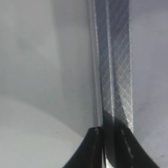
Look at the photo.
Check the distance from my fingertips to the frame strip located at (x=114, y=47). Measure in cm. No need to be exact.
5 cm
